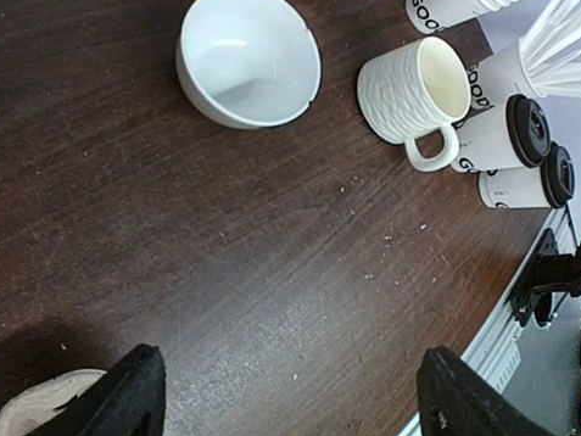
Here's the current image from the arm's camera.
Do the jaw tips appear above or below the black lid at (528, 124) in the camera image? below
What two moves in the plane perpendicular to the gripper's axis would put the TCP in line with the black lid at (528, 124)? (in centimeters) 26.2 cm to the right and 4.5 cm down
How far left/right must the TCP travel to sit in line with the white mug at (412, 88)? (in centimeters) 11.3 cm to the right
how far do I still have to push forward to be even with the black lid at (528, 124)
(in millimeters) about 322 mm
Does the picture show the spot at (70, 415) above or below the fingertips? below
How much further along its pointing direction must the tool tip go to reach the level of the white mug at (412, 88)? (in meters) about 0.305 m
